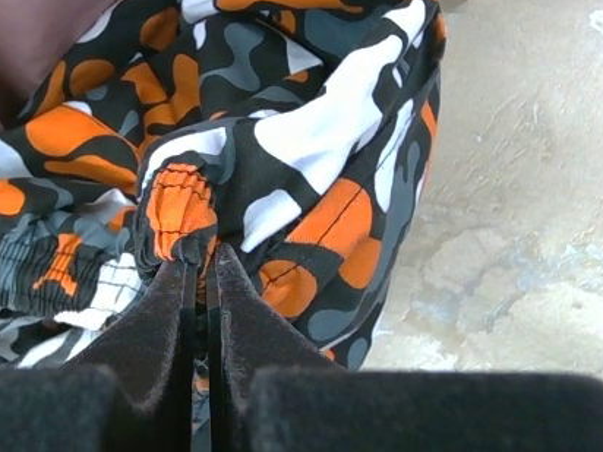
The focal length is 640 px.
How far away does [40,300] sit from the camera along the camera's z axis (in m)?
0.213

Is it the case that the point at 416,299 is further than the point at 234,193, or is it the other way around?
the point at 416,299

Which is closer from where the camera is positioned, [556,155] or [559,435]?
[559,435]

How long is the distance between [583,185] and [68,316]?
10.07 inches

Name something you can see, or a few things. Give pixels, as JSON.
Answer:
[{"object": "soft camouflage shorts", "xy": [280, 110]}]

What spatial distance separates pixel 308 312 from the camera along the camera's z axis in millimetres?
185

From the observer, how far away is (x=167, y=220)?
5.72 inches

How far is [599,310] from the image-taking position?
0.336 m

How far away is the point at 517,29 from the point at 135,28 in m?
0.195

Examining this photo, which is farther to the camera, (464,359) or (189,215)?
(464,359)

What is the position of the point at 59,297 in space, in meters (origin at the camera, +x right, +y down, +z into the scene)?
(-0.084, 0.025, 0.213)

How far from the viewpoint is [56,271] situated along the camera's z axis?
0.214 meters

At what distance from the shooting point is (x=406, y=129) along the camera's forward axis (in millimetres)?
203

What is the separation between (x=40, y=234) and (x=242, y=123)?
100 millimetres

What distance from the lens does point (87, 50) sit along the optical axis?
27.2 centimetres

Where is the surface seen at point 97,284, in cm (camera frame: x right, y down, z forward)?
(-7.1, 2.0, 21.3)

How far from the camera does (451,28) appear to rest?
34.4cm

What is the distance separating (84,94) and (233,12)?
0.079 meters
